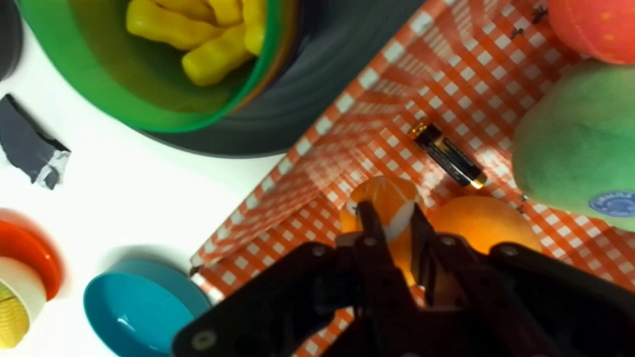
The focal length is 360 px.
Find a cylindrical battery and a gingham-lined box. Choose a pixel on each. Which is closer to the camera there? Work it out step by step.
Cylindrical battery: at (449, 156), depth ≈ 19.7 cm
Gingham-lined box: at (303, 146), depth ≈ 11.8 cm
Compare the depths: 11.8 < 19.7
Closer: gingham-lined box
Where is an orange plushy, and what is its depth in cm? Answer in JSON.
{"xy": [485, 223], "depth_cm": 17.6}
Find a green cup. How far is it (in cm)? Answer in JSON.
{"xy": [75, 67], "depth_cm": 11.8}
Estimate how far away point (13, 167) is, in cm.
30.7
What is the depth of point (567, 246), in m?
0.21
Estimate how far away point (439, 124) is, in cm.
20.1
